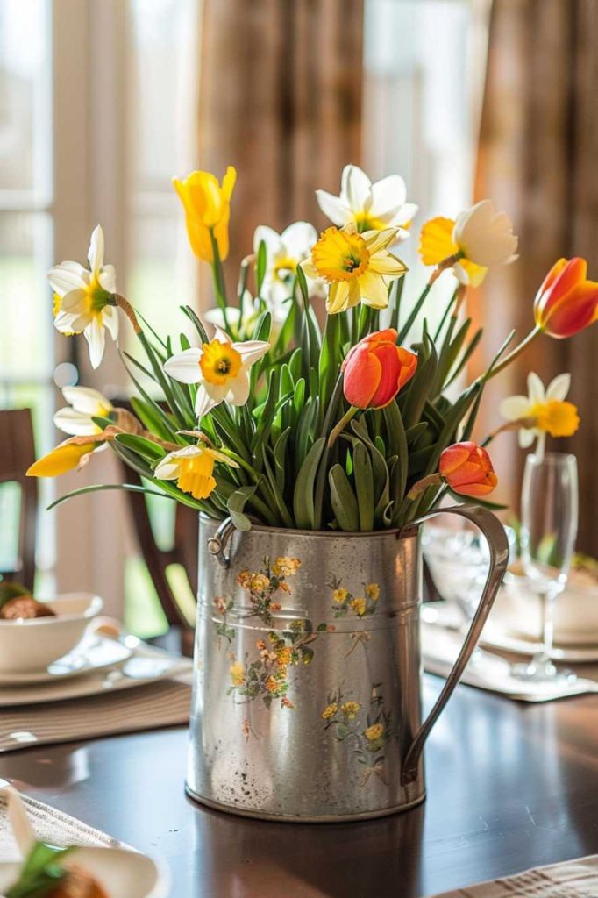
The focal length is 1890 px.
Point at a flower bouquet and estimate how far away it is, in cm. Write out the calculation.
Position in the image: (306, 376)
Opposite edges: (54, 416), (594, 318)
Span in the image = sqrt((594 - 54)^2 + (416 - 318)^2) = 549 px
Physical span: about 40.8 cm
Distance from the camera = focal length * physical span / span in the image = 1890 * 40.8 / 549 = 140.5 cm
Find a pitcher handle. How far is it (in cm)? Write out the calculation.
Position in the image: (476, 627)
Opposite edges: (411, 780), (492, 514)
Span in the image = sqrt((492 - 411)^2 + (780 - 514)^2) = 278 px
Physical span: about 20.2 cm
Distance from the camera = focal length * physical span / span in the image = 1890 * 20.2 / 278 = 137.3 cm
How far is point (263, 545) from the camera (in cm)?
136.1
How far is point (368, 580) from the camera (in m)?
1.37
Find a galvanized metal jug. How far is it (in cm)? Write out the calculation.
Position in the image: (316, 671)
Opposite edges: (265, 816), (362, 533)
Span in the image = sqrt((362 - 265)^2 + (816 - 533)^2) = 299 px
Physical span: about 21.6 cm
Distance from the camera = focal length * physical span / span in the image = 1890 * 21.6 / 299 = 136.5 cm
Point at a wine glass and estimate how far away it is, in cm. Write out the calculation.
Position in the image: (547, 546)
Opposite edges: (541, 680), (551, 452)
Span in the image = sqrt((551 - 541)^2 + (680 - 452)^2) = 228 px
Physical span: about 21.3 cm
Distance from the camera = focal length * physical span / span in the image = 1890 * 21.3 / 228 = 176.6 cm
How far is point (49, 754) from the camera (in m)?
1.52
